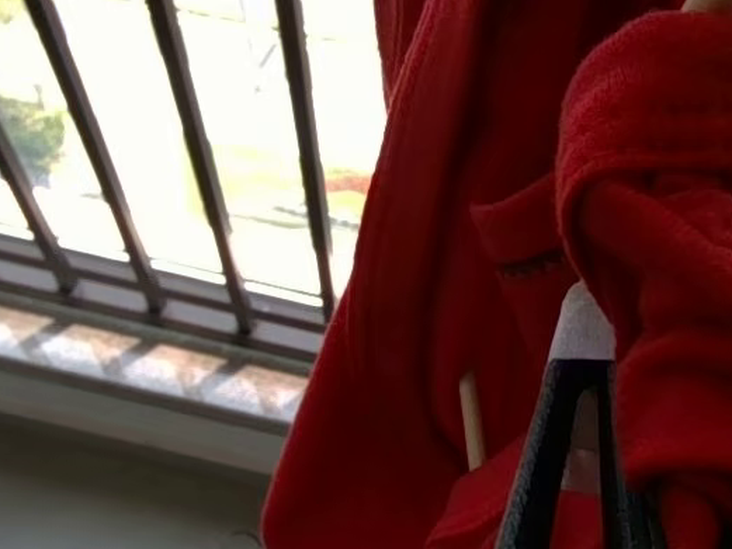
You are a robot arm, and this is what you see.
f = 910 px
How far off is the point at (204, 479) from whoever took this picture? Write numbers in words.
One hundred thirty-nine centimetres.

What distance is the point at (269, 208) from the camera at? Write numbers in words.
One hundred eight centimetres.

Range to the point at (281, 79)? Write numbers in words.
Ninety-four centimetres.

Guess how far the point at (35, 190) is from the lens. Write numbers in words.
One hundred twenty-two centimetres.

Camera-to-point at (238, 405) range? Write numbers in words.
One hundred nineteen centimetres.

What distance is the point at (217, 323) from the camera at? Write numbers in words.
One hundred twenty-four centimetres.

